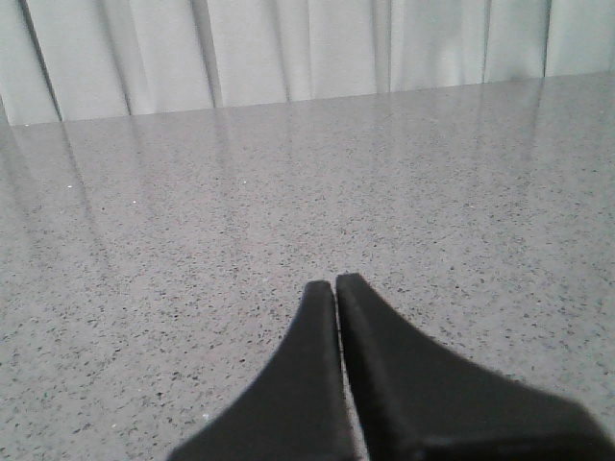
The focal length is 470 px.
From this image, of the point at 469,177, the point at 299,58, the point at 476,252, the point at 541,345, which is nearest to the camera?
the point at 541,345

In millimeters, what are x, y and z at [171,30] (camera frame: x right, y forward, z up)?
(-167, 648, 243)

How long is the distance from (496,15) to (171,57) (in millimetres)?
453

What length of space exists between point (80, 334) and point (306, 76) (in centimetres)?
51.8

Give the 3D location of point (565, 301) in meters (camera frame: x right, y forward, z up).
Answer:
(0.141, 0.249, -0.048)

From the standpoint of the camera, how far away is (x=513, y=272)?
0.900 ft

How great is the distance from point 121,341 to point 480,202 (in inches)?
10.40

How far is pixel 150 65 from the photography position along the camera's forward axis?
0.669 m

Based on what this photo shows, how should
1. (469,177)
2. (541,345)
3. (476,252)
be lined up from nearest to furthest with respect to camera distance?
(541,345) < (476,252) < (469,177)

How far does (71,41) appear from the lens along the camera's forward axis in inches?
25.57

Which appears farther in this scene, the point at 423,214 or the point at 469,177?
the point at 469,177

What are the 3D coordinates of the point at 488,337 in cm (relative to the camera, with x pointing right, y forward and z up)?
(9.4, 23.0, -6.2)

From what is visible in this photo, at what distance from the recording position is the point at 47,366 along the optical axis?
9.52 inches

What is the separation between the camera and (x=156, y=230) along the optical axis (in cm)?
36.4

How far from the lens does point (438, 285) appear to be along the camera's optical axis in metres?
0.269

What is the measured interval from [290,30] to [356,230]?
423 mm

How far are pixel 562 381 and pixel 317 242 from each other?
16.4cm

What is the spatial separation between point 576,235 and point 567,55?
49.0 centimetres

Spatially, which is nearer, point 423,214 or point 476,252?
point 476,252

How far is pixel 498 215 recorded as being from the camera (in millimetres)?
336

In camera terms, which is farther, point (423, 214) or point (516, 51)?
point (516, 51)

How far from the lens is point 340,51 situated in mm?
670

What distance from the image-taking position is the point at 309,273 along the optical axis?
29.2 cm
